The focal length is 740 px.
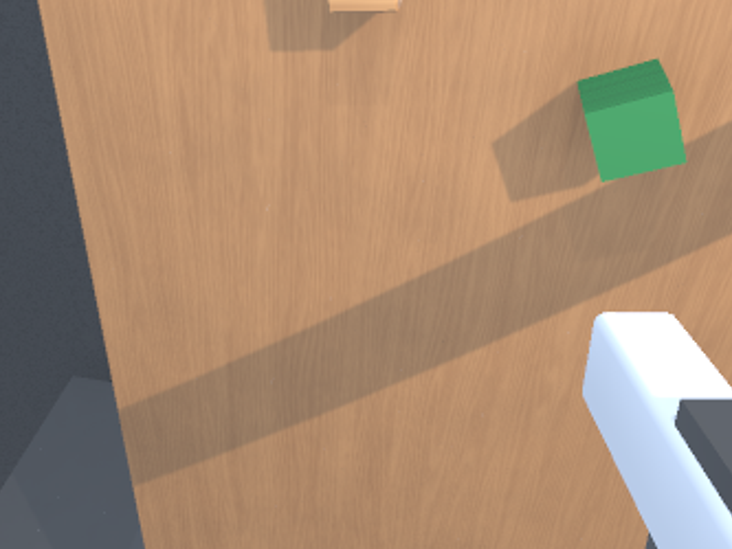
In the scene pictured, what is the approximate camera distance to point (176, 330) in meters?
0.522

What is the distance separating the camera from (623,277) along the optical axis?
0.443 metres

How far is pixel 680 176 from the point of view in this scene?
398 millimetres

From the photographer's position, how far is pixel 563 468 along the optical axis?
0.551 meters

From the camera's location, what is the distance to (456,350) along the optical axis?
496 millimetres

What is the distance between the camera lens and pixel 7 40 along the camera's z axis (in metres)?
1.264

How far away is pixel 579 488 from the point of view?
56.2cm

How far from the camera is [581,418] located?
0.518 metres

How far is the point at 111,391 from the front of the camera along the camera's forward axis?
5.782 ft
